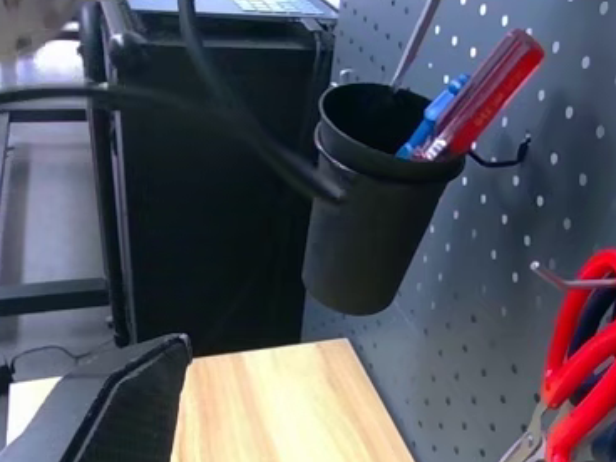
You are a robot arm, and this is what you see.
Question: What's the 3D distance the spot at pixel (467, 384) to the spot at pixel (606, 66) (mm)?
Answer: 213

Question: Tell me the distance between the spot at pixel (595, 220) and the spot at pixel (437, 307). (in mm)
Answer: 168

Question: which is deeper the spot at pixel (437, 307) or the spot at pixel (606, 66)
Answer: spot at pixel (437, 307)

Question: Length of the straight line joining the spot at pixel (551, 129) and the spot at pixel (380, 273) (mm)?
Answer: 115

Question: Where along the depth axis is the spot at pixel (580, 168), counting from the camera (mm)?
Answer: 302

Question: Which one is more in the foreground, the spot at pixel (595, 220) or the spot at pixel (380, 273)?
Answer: spot at pixel (595, 220)

